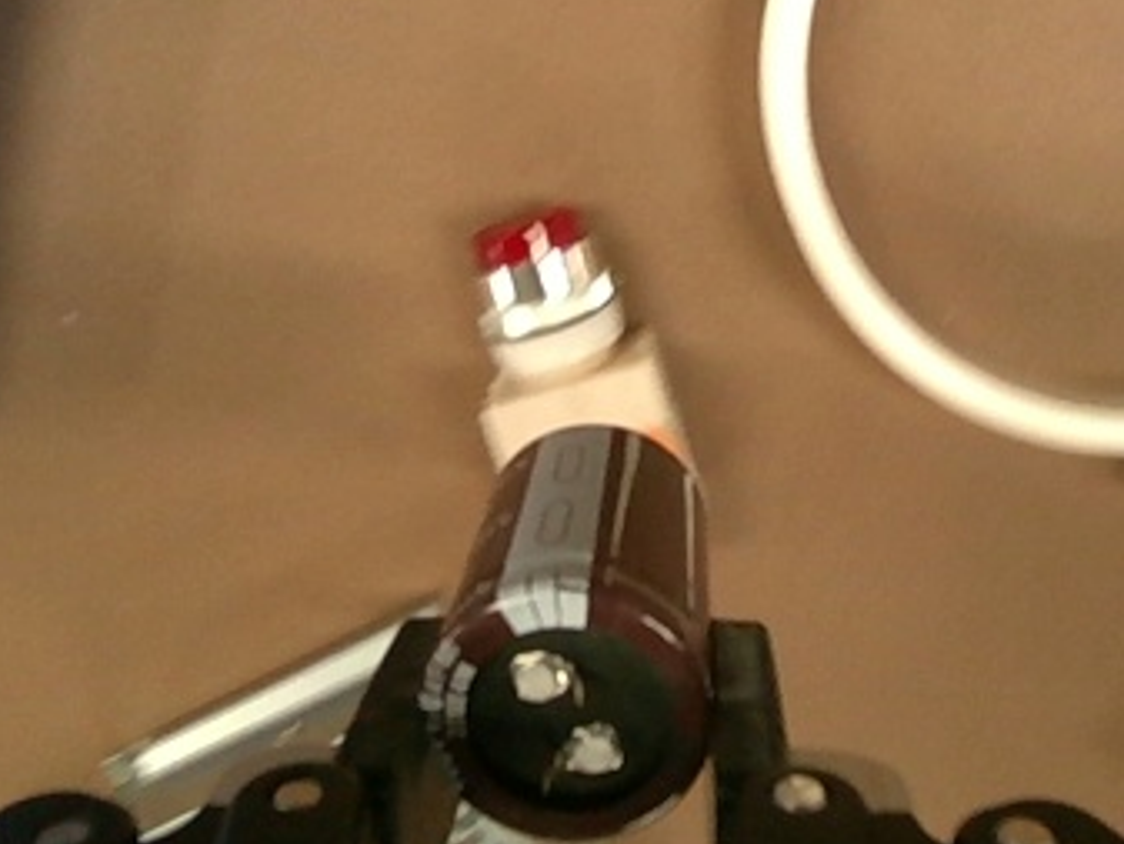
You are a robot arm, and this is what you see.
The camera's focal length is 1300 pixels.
Prompt: Considering only the indicator lamp and the capacitor, is the indicator lamp in the background or the foreground?
Response: the background

Prompt: Imagine walking toward the camera from a point far beyond both objects along its line of sight. Which would you reach first, the indicator lamp or the capacitor?
Response: the indicator lamp

